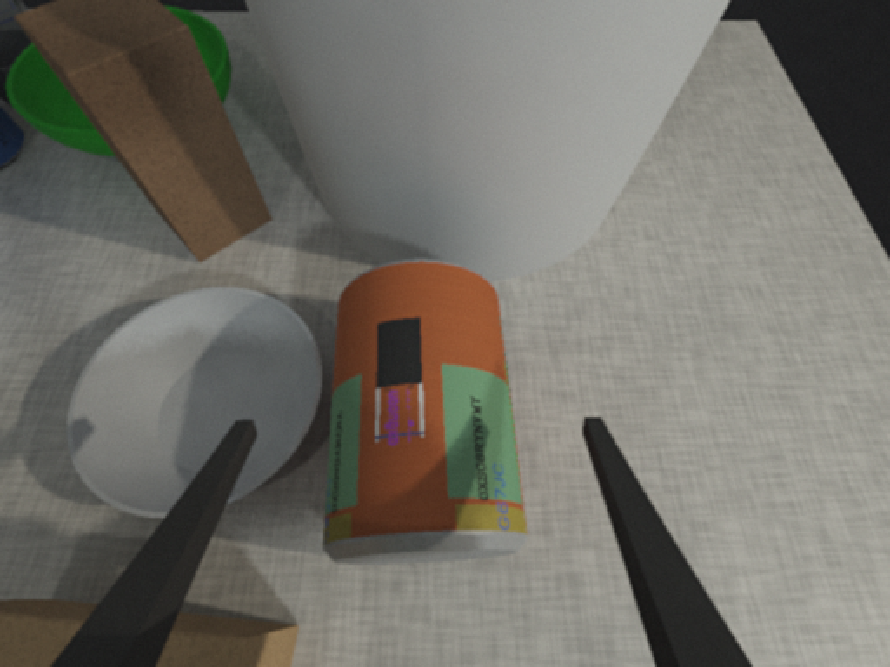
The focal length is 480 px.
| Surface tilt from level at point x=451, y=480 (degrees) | 14 |
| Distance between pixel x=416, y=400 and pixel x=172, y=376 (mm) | 148 |
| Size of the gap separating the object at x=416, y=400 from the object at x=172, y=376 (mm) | 8 |
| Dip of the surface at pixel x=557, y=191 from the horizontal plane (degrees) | 86 |
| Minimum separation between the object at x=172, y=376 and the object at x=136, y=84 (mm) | 42 |
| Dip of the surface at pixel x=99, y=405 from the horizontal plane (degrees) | 54 |
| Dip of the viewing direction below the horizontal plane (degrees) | 62 |
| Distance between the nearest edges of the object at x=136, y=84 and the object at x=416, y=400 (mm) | 102 |
